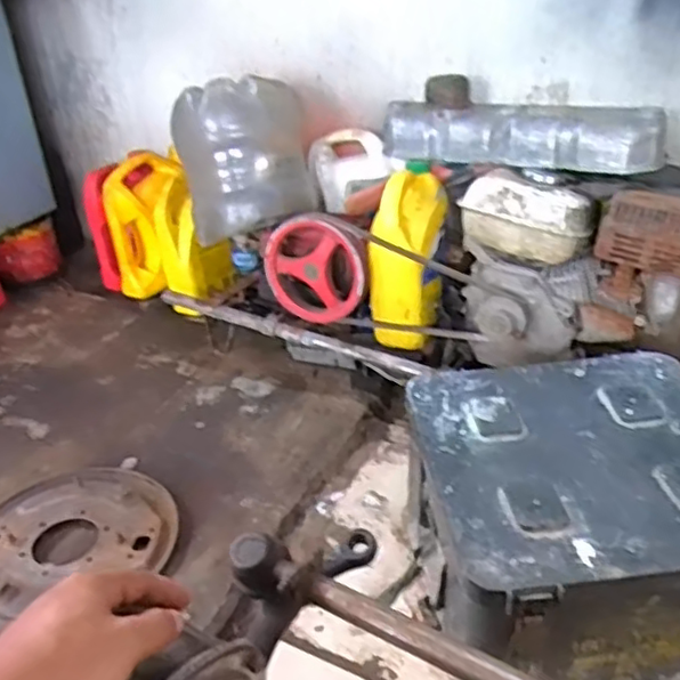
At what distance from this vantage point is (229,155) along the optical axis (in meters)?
1.19

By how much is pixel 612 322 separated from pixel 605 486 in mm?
340

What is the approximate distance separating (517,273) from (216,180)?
1.709 feet

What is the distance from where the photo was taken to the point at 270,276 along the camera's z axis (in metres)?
1.20

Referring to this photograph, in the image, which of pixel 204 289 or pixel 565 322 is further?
pixel 204 289

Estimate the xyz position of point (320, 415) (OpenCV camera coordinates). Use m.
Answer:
(-0.033, 0.127, 1.193)

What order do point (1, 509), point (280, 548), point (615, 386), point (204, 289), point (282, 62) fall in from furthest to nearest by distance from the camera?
1. point (204, 289)
2. point (282, 62)
3. point (1, 509)
4. point (615, 386)
5. point (280, 548)

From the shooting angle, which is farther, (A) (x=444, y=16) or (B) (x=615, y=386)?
(A) (x=444, y=16)

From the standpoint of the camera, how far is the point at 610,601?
0.70 meters

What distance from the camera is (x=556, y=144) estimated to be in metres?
1.06

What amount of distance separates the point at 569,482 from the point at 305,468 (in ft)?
1.41

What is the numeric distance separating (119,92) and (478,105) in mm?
722

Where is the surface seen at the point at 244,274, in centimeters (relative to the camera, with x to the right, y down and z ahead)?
(-18.3, -12.6, 137.1)

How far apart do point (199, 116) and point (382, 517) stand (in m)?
0.69

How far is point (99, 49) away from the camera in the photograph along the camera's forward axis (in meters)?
1.34

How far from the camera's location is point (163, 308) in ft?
5.01

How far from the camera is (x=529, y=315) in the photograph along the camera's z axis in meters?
1.07

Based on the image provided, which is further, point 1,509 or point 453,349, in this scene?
point 453,349

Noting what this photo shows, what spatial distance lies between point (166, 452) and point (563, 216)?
0.70 metres

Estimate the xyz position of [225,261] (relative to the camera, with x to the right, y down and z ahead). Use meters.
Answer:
(-0.231, -0.158, 1.444)

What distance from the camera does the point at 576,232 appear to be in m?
1.02

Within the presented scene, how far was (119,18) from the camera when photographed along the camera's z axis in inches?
51.06

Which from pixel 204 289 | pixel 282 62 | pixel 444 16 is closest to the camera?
pixel 444 16
